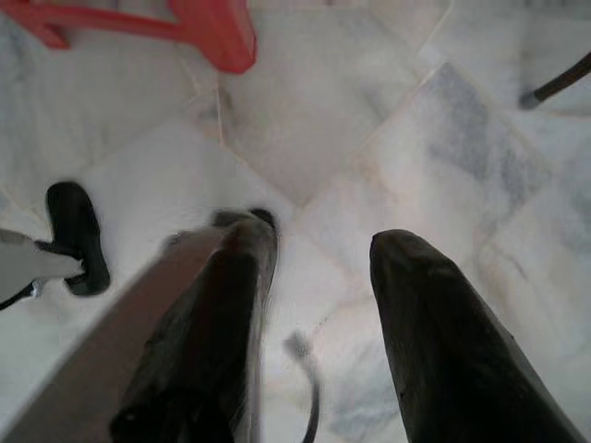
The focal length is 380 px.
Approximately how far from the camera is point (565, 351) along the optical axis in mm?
688

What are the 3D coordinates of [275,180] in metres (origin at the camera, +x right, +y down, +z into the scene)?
(-0.029, -0.064, 0.631)

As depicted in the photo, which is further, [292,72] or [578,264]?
[578,264]

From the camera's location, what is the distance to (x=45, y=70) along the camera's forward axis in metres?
0.586

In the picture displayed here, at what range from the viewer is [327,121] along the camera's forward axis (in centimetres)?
62.2

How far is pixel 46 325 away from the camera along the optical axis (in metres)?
0.639

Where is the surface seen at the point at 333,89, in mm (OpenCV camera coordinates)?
(68, -215, 615)

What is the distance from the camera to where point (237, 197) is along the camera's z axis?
2.067 feet

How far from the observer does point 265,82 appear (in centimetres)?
60.6

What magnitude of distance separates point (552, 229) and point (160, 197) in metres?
0.703

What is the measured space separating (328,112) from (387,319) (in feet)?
1.878

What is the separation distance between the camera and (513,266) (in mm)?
679

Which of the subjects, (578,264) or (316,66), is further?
(578,264)

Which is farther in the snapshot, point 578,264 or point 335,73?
point 578,264

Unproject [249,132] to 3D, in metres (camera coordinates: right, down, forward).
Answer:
(-0.071, -0.143, 0.617)

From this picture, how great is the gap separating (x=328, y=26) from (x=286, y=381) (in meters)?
0.624

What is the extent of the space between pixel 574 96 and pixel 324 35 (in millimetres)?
454

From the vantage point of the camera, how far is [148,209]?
627 mm

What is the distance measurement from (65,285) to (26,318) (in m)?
0.104

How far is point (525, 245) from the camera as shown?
673 millimetres

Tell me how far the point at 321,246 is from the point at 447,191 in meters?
0.244
